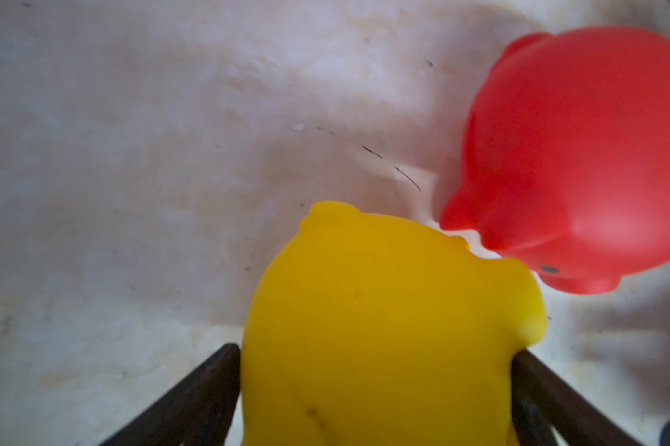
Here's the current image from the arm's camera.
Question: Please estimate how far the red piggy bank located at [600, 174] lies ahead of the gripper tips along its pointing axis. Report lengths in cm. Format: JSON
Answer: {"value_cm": 3.1}

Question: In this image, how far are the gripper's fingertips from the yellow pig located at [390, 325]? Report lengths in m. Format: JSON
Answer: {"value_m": 0.032}

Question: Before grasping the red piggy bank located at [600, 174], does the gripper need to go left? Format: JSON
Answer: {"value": false}

